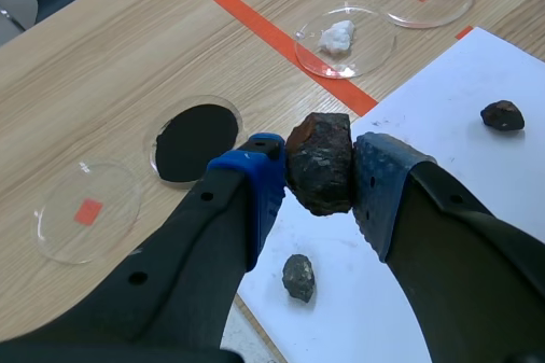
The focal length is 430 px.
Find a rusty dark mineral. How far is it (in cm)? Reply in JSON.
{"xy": [322, 156], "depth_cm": 14.0}
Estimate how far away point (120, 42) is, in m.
0.453
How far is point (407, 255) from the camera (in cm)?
11.5
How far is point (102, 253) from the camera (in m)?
0.320
